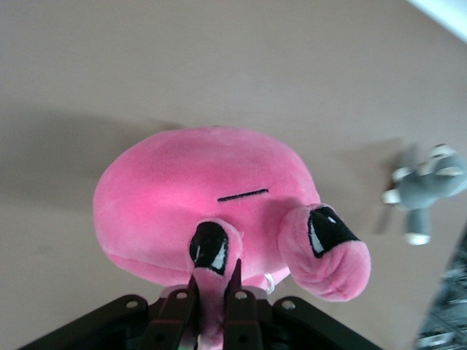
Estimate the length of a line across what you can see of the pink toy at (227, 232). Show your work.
Actual span ≈ 12.5 cm
Endpoints: (160, 284), (308, 172)
Span in the image = √((308 - 160)² + (284 - 172)²) = 186 px
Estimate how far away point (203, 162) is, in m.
0.181
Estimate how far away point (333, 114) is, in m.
0.660
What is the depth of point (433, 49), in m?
0.733
